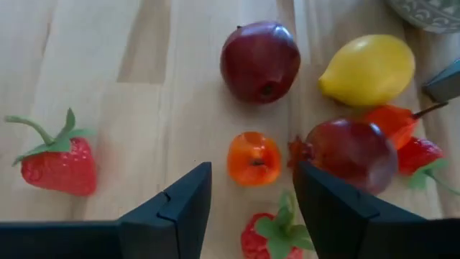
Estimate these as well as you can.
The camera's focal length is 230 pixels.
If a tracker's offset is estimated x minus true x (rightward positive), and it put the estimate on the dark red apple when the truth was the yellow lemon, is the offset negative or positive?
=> Negative.
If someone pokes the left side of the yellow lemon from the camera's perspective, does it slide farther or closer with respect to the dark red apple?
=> Farther.
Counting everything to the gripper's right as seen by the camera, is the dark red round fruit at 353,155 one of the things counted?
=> Yes.
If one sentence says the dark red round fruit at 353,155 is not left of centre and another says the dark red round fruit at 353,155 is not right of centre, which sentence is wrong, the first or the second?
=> The second.
